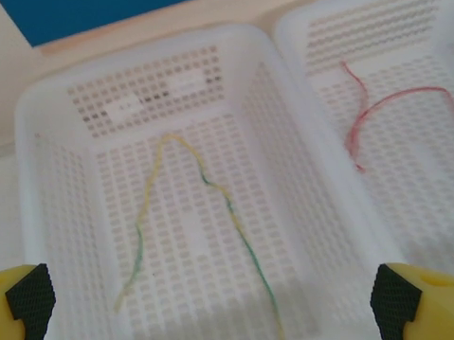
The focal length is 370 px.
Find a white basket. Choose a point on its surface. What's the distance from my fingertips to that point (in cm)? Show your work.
Where the fingertips would meet: pixel (210, 283), depth ≈ 9.4 cm
White basket: pixel (215, 87), depth ≈ 43.6 cm
Forward = object depth − fingertip depth = 43.6 − 9.4 = 34.2 cm
Right of the fingertips ≈ 1.2 cm
Down from the fingertips ≈ -10.1 cm
Distance = √(forward² + right² + down²) = √(34.2² + 1.2² + (-10.1)²) = 35.7 cm
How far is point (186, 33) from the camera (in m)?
0.388
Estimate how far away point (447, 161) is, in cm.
40.8
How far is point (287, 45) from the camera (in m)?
0.374
